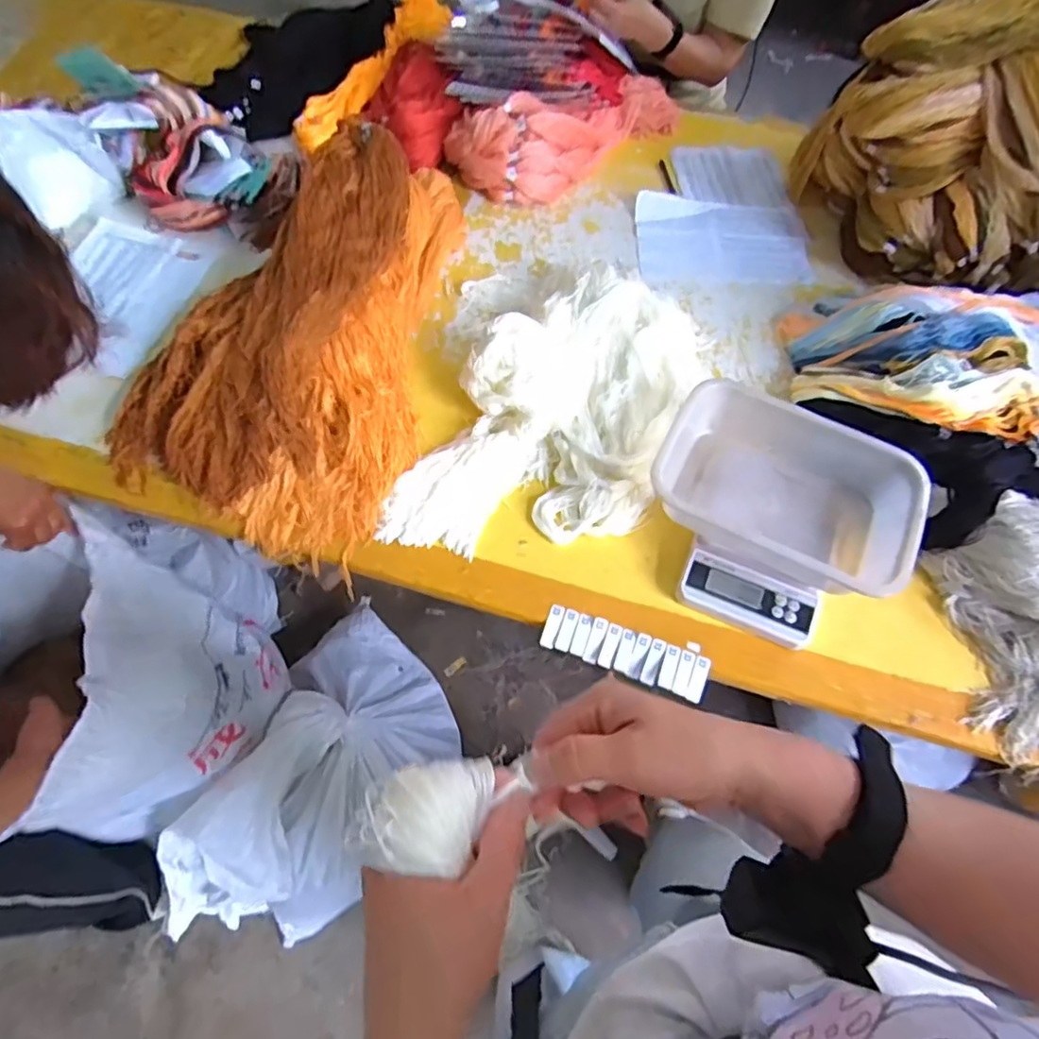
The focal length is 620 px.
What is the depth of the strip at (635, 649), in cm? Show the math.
Edges: (545, 620), (708, 681)
Physical size ≈ 19.0 cm
Size in pixels = √((708 - 545)² + (681 - 620)²) = 174 px
Distance = focal length × physical size / size in pixels = 620 × 19.0 / 174 = 67.7 cm
